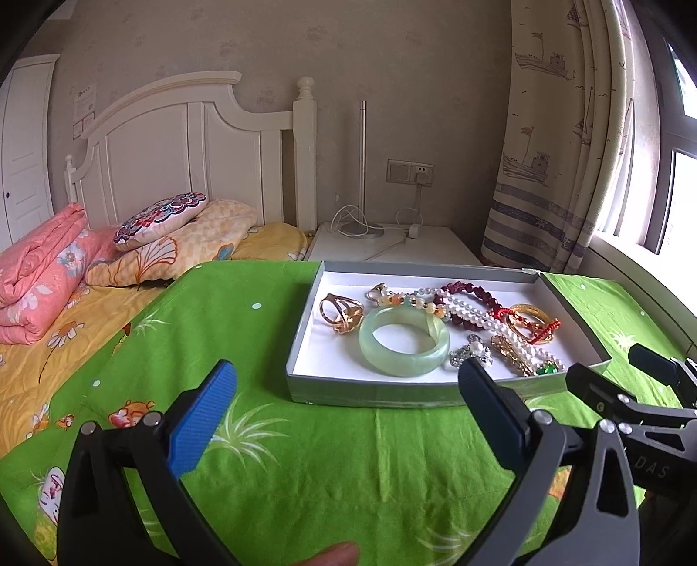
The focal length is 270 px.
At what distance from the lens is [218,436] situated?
0.477ft

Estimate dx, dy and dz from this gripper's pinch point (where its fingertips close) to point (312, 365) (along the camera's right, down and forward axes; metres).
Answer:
(-0.028, 0.027, 0.076)

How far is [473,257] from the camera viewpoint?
2.500 ft

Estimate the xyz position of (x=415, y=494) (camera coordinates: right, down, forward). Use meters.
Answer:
(0.039, 0.120, 0.117)

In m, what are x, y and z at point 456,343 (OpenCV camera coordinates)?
(0.100, 0.052, 0.228)

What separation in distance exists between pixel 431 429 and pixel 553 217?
2.437ft

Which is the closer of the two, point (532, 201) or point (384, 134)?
point (532, 201)

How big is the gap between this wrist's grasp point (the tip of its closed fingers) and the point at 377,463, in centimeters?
7.5

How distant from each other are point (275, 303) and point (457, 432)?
8.56 inches

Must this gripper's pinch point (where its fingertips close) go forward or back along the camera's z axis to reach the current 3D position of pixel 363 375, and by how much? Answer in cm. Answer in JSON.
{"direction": "forward", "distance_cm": 6.9}

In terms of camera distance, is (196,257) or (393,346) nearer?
(393,346)

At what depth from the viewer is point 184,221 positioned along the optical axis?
2.321ft

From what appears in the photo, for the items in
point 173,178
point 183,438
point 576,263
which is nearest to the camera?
point 183,438

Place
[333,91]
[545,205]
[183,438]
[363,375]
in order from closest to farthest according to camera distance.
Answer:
[183,438] < [363,375] < [545,205] < [333,91]

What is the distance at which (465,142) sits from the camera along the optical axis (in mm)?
831

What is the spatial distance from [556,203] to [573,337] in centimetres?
57.3

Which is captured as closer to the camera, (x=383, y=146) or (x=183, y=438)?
(x=183, y=438)

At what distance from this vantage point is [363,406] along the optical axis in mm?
173

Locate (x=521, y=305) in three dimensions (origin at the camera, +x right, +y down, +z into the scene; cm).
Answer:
(20.0, 2.1, 26.2)

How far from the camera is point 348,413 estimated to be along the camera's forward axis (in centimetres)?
17.1

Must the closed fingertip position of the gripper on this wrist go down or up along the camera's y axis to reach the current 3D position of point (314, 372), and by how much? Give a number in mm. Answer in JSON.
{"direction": "down", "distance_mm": 31}

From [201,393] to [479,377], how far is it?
10.1 centimetres

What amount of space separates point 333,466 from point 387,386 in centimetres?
6.1

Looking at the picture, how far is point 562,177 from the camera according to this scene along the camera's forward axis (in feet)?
1.736

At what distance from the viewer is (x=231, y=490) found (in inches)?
4.50

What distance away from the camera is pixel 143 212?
734 mm

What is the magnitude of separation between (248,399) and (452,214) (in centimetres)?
100.9
